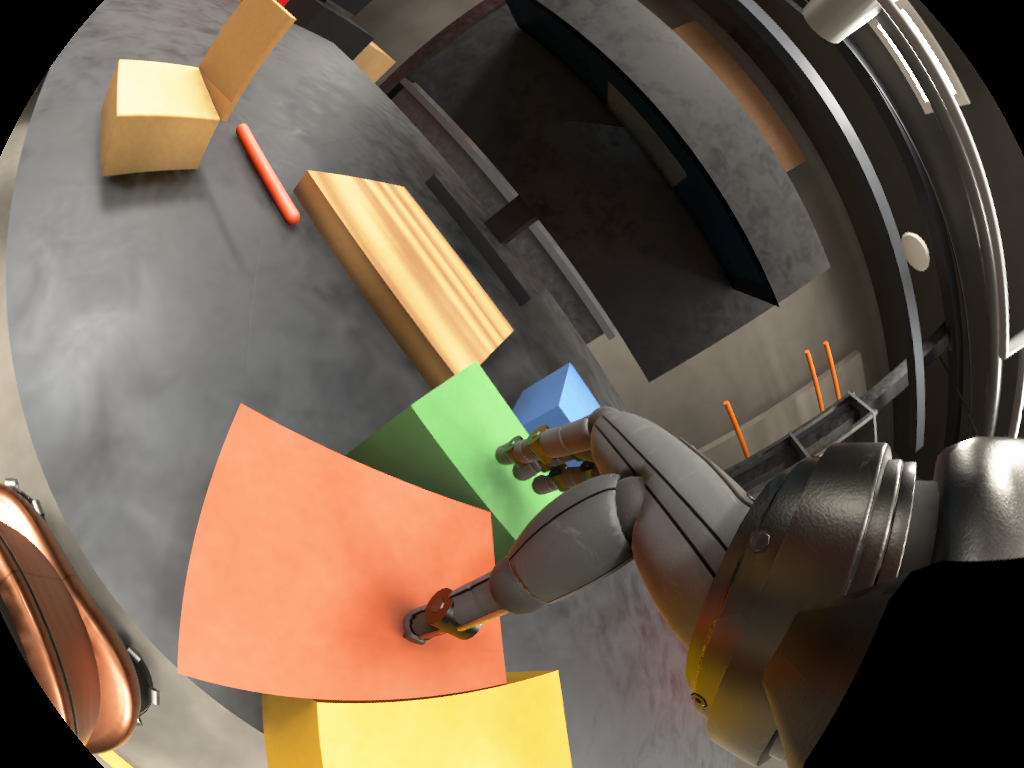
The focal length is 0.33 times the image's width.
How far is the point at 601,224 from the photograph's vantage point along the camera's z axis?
62.3cm

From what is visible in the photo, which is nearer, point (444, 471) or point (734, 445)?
point (444, 471)

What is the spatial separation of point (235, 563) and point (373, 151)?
0.67 meters

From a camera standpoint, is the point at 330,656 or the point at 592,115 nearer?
the point at 330,656

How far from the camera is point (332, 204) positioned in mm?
267

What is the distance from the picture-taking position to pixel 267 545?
76 millimetres

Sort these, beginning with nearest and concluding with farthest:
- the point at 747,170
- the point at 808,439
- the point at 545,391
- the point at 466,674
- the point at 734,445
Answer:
the point at 466,674 → the point at 545,391 → the point at 747,170 → the point at 808,439 → the point at 734,445

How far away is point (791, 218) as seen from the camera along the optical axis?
493 millimetres

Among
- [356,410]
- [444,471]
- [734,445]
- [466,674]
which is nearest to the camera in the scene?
[466,674]

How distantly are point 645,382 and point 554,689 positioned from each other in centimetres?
450.3

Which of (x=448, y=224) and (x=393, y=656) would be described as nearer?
(x=393, y=656)

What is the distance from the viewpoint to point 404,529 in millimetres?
123

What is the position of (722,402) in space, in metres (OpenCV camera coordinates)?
(2.931, 0.258, 4.073)

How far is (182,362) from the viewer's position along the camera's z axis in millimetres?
127

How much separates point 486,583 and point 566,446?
65 mm

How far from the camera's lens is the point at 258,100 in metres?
0.26

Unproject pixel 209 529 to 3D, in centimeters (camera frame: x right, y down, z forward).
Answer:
(-8.6, 4.2, 6.2)

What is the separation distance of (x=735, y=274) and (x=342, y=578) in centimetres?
71.3

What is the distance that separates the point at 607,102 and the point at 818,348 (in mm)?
5042

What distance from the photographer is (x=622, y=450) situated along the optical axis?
0.09 metres

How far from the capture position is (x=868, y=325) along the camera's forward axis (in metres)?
2.94

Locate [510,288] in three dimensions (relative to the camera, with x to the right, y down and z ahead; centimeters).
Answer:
(-0.3, -19.1, 65.9)

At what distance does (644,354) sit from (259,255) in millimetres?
706
